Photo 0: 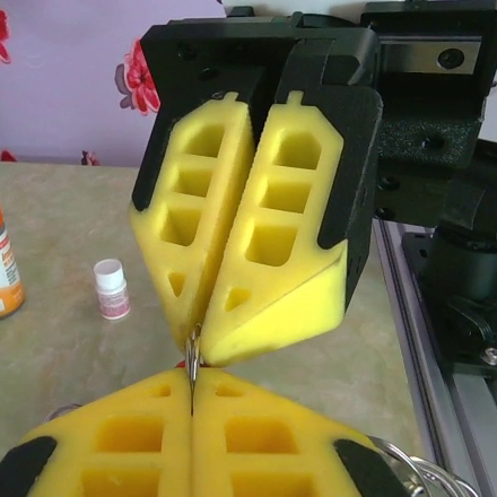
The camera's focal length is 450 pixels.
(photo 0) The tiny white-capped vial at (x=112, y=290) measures 27 mm across.
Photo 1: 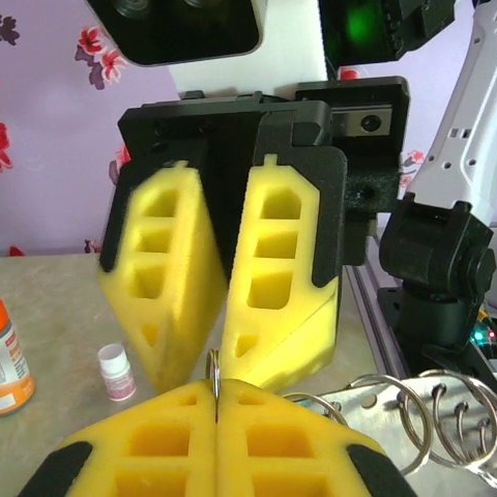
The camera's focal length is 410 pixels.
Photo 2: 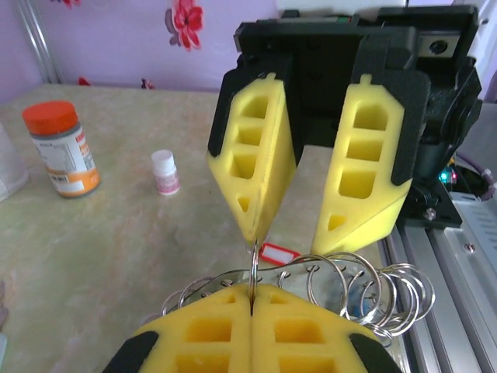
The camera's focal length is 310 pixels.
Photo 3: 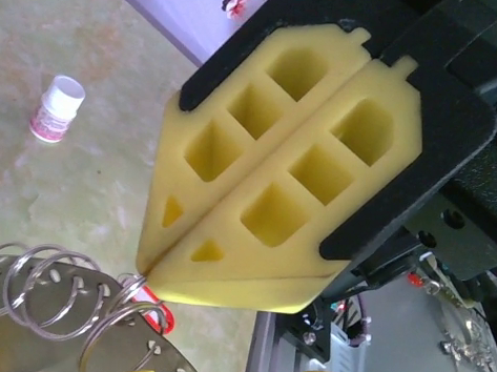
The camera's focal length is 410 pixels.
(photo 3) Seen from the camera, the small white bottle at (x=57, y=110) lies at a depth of 324 mm.
